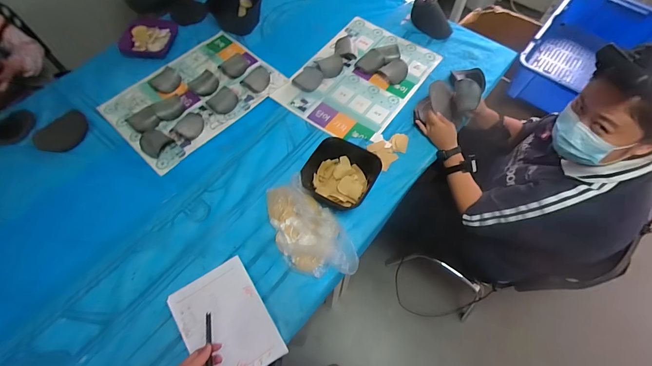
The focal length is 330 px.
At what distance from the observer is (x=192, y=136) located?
102.6 cm

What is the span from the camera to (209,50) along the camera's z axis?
49.49 inches

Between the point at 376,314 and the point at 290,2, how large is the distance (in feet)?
4.79

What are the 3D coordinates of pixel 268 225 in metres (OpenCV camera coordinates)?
(-0.160, 0.117, 0.903)

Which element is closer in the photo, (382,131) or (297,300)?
(297,300)

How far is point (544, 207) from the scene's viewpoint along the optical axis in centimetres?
76.3

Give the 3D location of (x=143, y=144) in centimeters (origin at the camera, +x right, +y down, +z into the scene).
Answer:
(-55.9, -11.9, 99.6)

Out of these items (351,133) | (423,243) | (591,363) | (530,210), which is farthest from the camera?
(591,363)

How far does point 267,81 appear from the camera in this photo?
114.5 cm

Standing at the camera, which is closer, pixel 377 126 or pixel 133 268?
pixel 133 268

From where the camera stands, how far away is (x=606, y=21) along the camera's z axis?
1498 mm

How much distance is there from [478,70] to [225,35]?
0.97 m

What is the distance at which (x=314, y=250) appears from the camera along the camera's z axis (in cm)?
79.6

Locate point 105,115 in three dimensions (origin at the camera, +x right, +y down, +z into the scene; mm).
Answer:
(-758, -234, 1121)

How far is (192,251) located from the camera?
877 mm

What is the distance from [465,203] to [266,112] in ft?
2.27

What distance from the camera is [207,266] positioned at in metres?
0.85

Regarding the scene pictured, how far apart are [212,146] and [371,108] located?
531 millimetres

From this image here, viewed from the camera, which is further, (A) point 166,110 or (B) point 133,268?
(A) point 166,110

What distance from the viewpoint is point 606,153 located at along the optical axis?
2.196ft

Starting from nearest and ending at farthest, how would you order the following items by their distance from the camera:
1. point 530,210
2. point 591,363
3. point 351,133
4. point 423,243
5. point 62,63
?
point 530,210, point 351,133, point 423,243, point 591,363, point 62,63

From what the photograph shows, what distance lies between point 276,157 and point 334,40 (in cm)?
56.5

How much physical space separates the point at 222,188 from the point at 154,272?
0.931 ft
